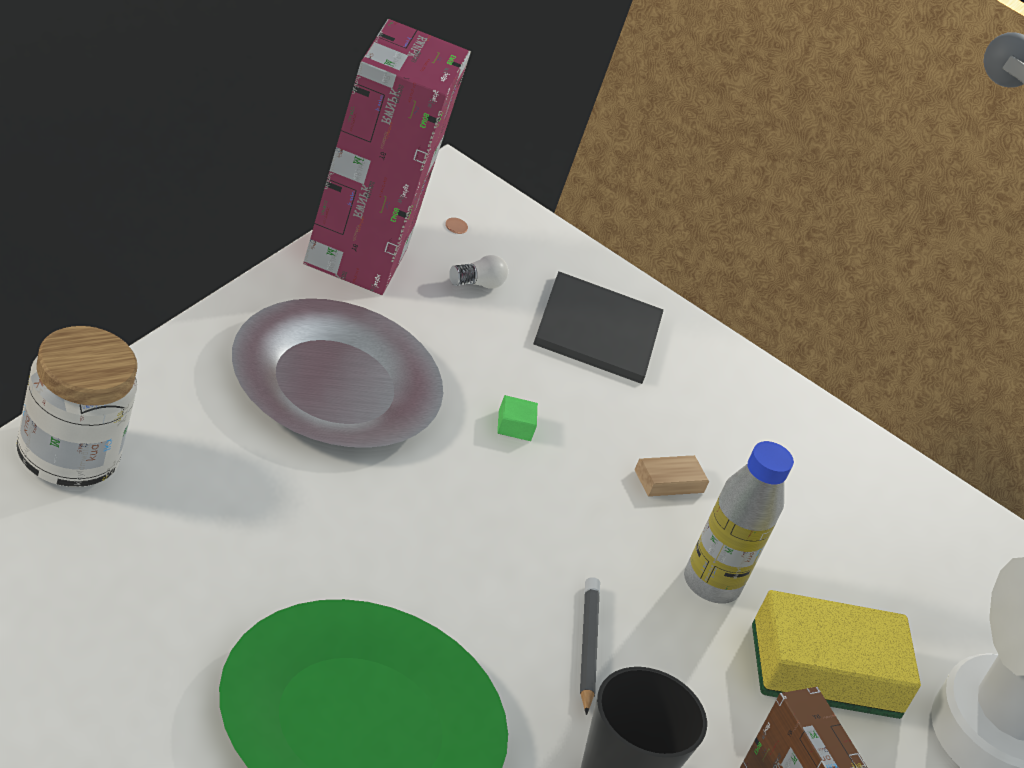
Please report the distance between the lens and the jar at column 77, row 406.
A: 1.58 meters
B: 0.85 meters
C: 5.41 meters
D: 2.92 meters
A
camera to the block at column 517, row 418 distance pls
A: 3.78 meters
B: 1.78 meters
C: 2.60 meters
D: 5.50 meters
B
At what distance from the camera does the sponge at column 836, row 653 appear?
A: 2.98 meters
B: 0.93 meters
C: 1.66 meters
C
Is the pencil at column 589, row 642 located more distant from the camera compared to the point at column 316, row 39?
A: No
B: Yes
A
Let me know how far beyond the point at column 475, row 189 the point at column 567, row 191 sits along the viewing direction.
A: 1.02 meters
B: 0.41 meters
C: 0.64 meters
B
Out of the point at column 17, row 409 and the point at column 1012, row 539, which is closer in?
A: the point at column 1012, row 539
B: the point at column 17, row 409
A
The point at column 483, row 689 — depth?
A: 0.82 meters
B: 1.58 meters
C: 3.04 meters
B
